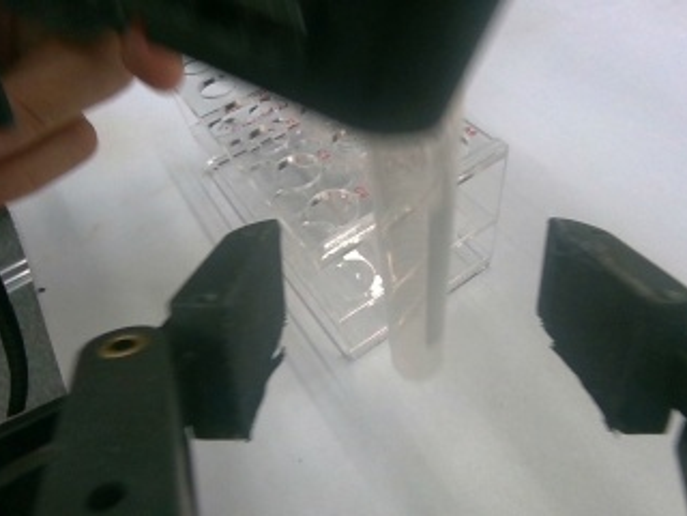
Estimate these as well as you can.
point (574,317) z-depth:
83 mm.
point (179,151) depth:
296 mm.
nearer to lens (point (327,459) / point (486,173)):
Point (327,459).
depth to point (585,29):
318 mm.
